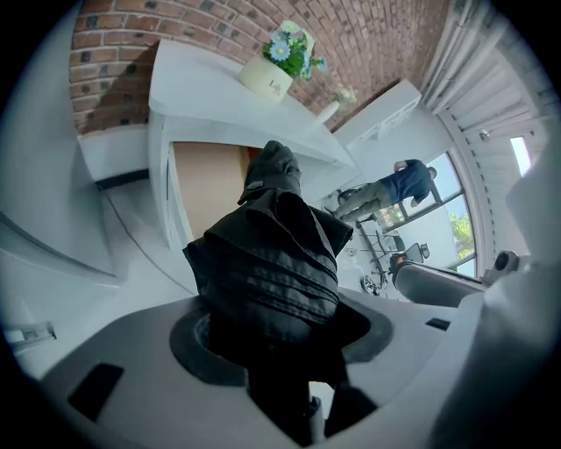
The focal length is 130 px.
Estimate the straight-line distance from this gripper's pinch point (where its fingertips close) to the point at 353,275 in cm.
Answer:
205.0

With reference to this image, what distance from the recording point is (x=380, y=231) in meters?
2.505

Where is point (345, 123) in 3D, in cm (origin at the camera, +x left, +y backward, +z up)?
(-79.2, -131.8, 123.7)

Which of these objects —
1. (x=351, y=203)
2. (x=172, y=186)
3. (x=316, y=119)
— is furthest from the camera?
(x=351, y=203)

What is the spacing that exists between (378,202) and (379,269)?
5.744 ft

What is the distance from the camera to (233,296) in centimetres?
6.1

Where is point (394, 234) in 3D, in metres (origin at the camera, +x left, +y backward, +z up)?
(-2.590, -2.494, -0.262)

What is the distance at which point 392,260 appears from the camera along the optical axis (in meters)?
2.129

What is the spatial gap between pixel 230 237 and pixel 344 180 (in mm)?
1927

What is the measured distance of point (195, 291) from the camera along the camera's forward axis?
57.2 cm

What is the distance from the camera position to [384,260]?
229.8 cm

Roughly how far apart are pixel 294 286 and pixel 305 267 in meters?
0.011

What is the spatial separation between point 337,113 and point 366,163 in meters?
1.413

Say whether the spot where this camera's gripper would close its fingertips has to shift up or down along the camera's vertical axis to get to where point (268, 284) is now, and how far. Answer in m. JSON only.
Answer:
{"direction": "up", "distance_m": 0.023}

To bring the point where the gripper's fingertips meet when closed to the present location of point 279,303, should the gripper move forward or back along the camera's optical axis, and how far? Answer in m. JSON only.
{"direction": "back", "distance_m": 0.052}

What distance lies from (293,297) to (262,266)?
22 millimetres

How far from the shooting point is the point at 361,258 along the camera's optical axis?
2152mm

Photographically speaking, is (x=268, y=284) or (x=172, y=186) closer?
(x=268, y=284)

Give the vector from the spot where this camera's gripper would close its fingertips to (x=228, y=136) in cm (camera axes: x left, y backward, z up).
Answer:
(10.4, -9.6, 21.1)

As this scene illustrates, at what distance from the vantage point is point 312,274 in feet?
0.222

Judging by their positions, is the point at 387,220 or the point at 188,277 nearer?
the point at 188,277

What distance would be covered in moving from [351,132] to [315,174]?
111.0cm

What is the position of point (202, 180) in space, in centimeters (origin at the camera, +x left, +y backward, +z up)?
(21.8, -32.7, 11.9)

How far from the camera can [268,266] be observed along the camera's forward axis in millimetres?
66

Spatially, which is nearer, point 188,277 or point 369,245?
point 188,277

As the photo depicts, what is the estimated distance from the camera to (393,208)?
2.438 meters

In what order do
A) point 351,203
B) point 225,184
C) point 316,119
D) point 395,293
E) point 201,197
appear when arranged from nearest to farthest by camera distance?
1. point 201,197
2. point 225,184
3. point 316,119
4. point 351,203
5. point 395,293
